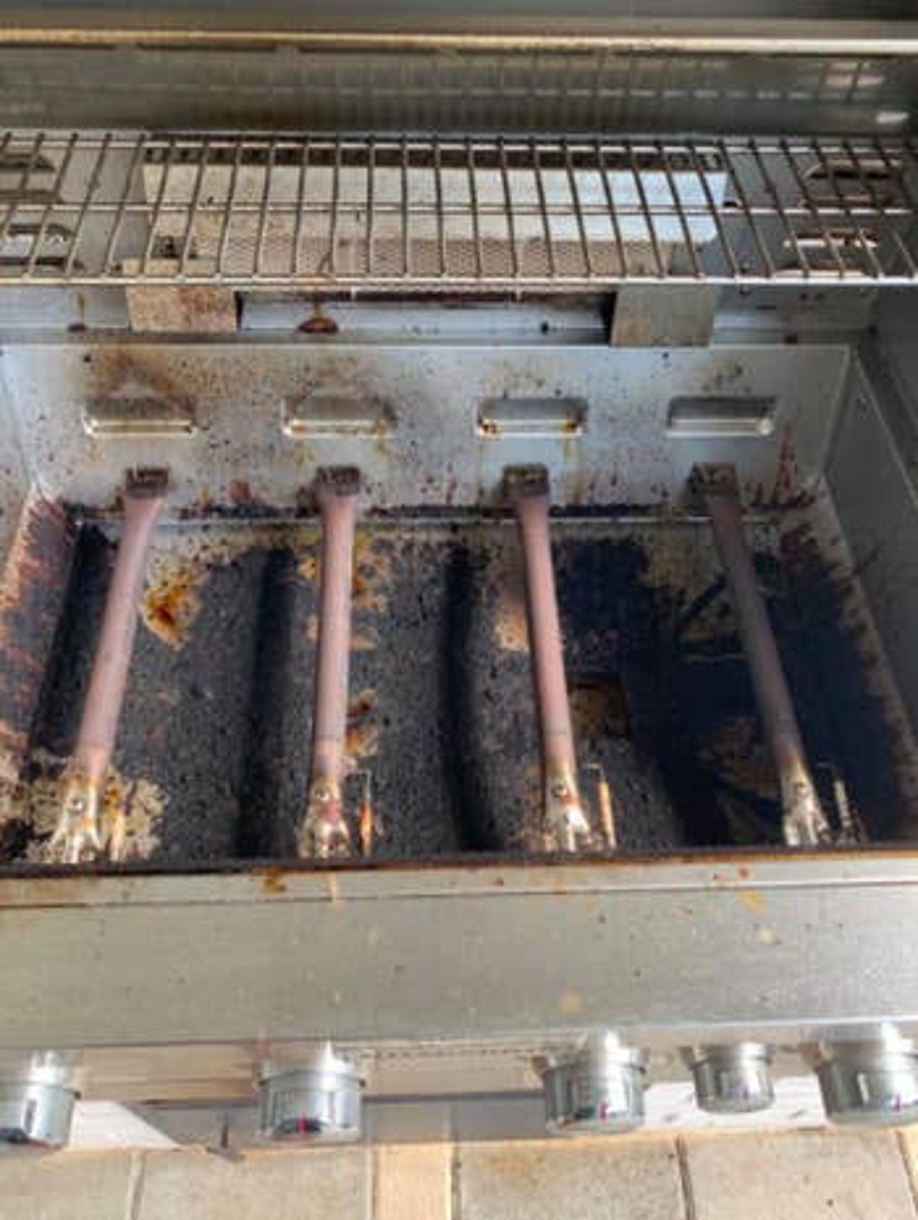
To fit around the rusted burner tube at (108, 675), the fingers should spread 24 millimetres.
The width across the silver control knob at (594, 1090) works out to 55 millimetres.
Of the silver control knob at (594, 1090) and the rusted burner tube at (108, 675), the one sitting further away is the rusted burner tube.
